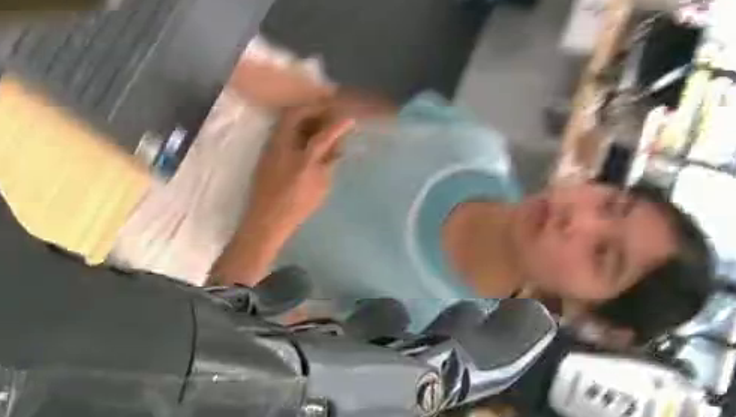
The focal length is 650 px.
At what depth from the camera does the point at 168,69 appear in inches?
22.01

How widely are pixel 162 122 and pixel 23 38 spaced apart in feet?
0.505

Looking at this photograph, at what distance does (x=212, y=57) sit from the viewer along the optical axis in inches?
23.75

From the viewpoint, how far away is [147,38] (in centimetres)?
52.8

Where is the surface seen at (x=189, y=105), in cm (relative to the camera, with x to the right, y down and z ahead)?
(-16.3, -9.5, 59.6)

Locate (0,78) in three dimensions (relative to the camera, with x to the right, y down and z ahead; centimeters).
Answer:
(-24.6, -8.7, 43.7)

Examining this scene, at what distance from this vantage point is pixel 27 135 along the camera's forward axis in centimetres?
47.3

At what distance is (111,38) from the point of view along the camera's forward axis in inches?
19.51

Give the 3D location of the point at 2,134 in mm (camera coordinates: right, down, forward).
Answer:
(-253, -52, 453)

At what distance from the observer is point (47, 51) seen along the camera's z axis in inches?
17.71

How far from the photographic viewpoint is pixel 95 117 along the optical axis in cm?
50.5

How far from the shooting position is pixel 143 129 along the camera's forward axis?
55.5cm

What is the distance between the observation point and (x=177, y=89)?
0.577 metres
